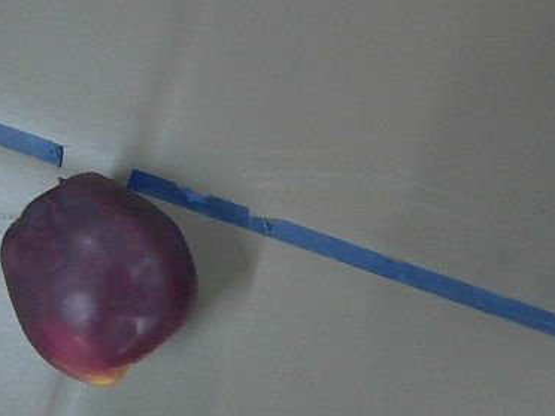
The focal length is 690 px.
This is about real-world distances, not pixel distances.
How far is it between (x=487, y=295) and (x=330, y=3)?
0.15m

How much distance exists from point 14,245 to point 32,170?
63mm

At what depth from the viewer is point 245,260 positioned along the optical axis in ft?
1.08

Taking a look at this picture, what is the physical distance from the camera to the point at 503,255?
331 mm

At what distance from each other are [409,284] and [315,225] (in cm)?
5.1

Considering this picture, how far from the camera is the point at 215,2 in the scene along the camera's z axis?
320 millimetres

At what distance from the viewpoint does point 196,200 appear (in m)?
0.33

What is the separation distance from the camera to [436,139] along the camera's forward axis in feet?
1.07

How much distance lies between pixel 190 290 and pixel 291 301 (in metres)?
0.07

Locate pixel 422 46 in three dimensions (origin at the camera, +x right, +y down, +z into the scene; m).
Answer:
(0.066, -0.074, 0.324)

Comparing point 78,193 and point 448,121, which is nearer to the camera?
point 78,193

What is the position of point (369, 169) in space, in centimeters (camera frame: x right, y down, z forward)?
(4.2, -1.8, 32.7)

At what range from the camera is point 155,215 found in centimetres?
28.2

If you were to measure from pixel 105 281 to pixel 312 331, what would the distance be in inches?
4.44

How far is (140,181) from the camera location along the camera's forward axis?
1.072 feet

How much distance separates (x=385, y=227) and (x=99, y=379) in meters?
0.15

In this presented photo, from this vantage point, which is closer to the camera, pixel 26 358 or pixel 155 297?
pixel 155 297

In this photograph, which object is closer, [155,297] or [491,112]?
[155,297]

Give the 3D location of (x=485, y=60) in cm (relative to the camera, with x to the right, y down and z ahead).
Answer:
(9.4, -6.7, 32.4)

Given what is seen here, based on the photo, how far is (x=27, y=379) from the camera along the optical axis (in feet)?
1.09

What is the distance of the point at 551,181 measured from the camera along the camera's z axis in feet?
1.08
